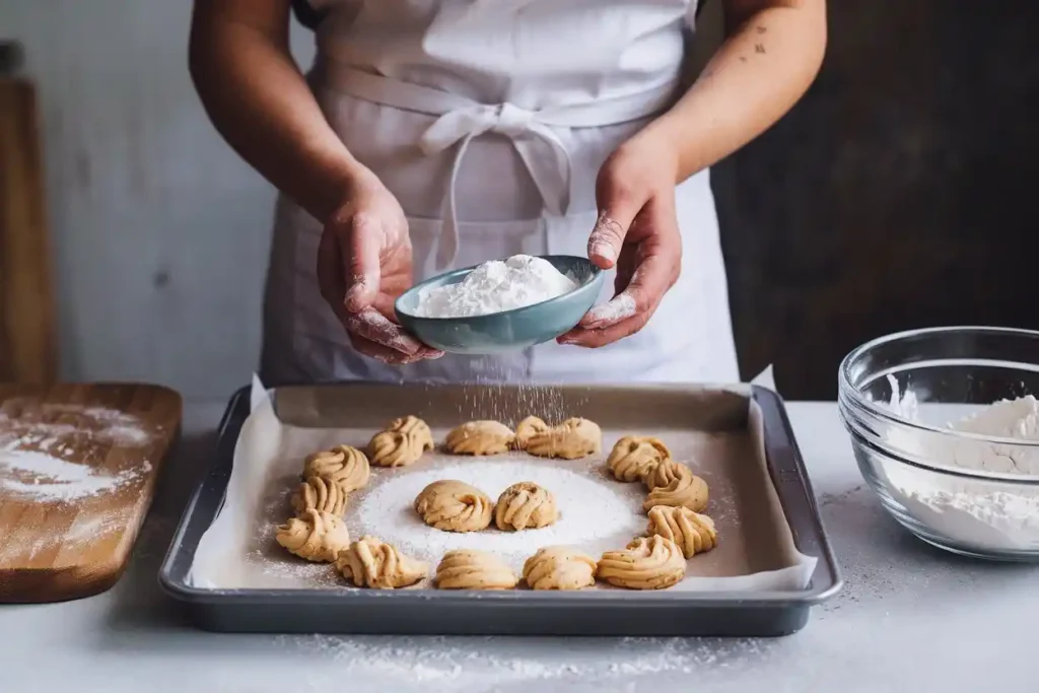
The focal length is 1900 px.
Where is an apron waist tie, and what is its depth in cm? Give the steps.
Position in the image: (499, 122)
Opposite edges: (328, 81), (667, 106)
Size in the image = √((667 − 328)² + (106 − 81)²) = 340 px
True size ≈ 27.2 cm
Depth = focal length × true size / size in the image = 1900 × 27.2 / 340 = 152.0 cm
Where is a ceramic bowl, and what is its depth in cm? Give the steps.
Position in the image: (503, 322)
Opposite edges: (409, 331), (597, 297)
Size in the image = √((597 − 409)² + (331 − 297)²) = 191 px
True size ≈ 12.7 cm
Depth = focal length × true size / size in the image = 1900 × 12.7 / 191 = 126.3 cm
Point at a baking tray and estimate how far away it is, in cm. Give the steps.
Position in the image: (507, 602)
Opposite edges: (164, 565), (834, 560)
Size in the image = √((834 − 164)² + (565 − 560)²) = 670 px
True size ≈ 41.5 cm
Depth = focal length × true size / size in the image = 1900 × 41.5 / 670 = 117.7 cm
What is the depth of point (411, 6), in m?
1.500
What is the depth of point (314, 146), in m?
1.461
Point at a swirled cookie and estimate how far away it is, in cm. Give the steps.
Position in the image: (378, 565)
Opposite edges: (337, 557), (425, 573)
Size in the image = √((425 − 337)² + (573 − 557)²) = 89 px
True size ≈ 5.8 cm
Depth = focal length × true size / size in the image = 1900 × 5.8 / 89 = 123.8 cm
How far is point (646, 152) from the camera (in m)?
1.403
